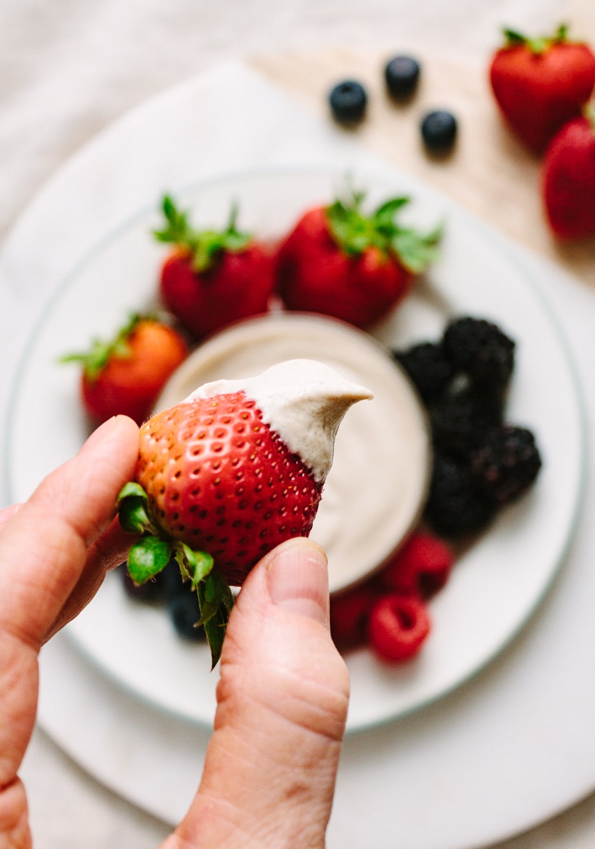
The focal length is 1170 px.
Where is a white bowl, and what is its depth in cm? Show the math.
Pixel: (361, 442)
Endpoints: (257, 317), (407, 531)
Size in the image = sqrt((407 - 257)^2 + (531 - 317)^2) = 261 px
Real size: about 8.3 cm
Depth = focal length * real size / size in the image = 1170 * 8.3 / 261 = 37.2 cm
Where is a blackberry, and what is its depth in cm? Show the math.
Pixel: (456, 500)
Endpoints: (438, 453), (466, 534)
Size in the image = sqrt((466 - 438)^2 + (534 - 453)^2) = 86 px
Real size: about 2.7 cm
Depth = focal length * real size / size in the image = 1170 * 2.7 / 86 = 36.7 cm
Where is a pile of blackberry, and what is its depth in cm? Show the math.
Pixel: (471, 424)
Endpoints: (459, 317), (481, 530)
Size in the image = sqrt((481 - 459)^2 + (530 - 317)^2) = 214 px
Real size: about 6.9 cm
Depth = focal length * real size / size in the image = 1170 * 6.9 / 214 = 37.7 cm
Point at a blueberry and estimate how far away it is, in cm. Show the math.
Pixel: (186, 616)
Endpoints: (186, 585), (193, 642)
Size in the image = sqrt((193 - 186)^2 + (642 - 585)^2) = 57 px
Real size: about 1.8 cm
Depth = focal length * real size / size in the image = 1170 * 1.8 / 57 = 36.9 cm
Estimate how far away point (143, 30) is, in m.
0.45
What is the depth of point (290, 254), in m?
0.39
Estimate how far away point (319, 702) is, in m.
0.26
